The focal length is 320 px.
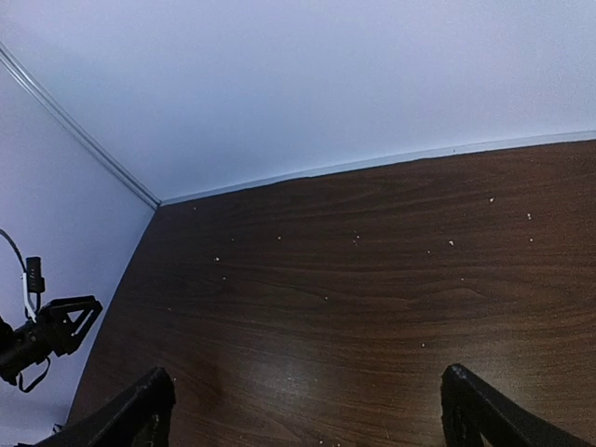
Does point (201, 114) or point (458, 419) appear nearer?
point (458, 419)

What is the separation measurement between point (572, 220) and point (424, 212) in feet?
0.696

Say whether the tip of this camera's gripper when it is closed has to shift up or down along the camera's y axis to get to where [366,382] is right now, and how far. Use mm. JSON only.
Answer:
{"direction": "down", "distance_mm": 130}

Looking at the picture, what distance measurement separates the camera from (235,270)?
545mm

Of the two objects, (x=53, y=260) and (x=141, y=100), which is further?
(x=53, y=260)

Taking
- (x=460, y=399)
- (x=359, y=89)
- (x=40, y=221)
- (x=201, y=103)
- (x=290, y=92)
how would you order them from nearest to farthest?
(x=460, y=399), (x=359, y=89), (x=290, y=92), (x=201, y=103), (x=40, y=221)

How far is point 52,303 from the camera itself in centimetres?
33.9

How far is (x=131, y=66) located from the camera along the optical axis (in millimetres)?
497

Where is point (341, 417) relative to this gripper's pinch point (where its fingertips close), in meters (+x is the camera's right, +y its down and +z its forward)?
(0.043, 0.170, 0.220)

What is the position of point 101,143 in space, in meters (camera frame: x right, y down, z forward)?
(-0.553, -0.213, 0.728)

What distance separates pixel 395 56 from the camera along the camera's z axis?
0.383m

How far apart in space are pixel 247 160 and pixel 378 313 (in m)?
0.417

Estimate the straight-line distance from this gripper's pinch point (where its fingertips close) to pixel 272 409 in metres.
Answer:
0.325

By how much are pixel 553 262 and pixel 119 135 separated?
887 mm

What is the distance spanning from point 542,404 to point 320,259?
0.354 meters

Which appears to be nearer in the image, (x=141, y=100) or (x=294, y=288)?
(x=294, y=288)

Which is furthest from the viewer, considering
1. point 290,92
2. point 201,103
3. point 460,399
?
point 201,103

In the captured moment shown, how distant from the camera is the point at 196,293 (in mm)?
558

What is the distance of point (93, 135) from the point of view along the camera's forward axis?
705mm

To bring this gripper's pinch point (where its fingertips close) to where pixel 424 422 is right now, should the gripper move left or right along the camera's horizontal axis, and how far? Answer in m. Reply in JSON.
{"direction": "right", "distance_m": 0.125}

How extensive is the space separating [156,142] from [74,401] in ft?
2.228

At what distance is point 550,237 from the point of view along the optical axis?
0.306 meters

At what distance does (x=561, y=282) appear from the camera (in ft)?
0.887

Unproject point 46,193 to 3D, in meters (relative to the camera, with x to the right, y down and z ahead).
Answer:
(-0.658, -0.073, 0.623)

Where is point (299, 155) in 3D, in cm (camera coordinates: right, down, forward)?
(-0.6, -12.6, 59.0)

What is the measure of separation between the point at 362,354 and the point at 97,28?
69.9cm

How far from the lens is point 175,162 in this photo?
715mm
